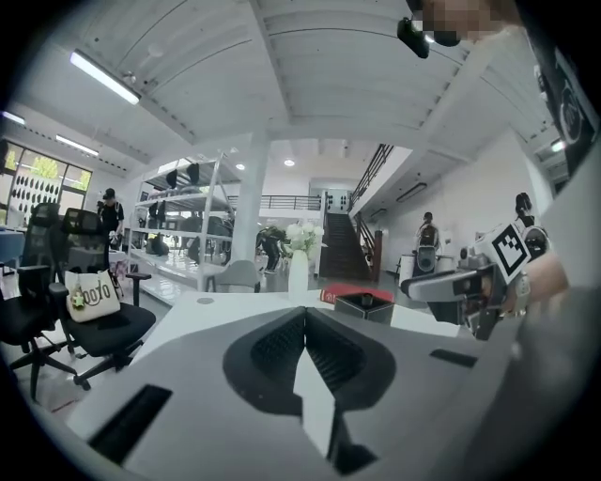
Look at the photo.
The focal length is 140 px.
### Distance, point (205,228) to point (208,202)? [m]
0.27 m

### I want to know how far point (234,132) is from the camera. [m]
1.88 m

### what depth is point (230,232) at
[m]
1.77 m

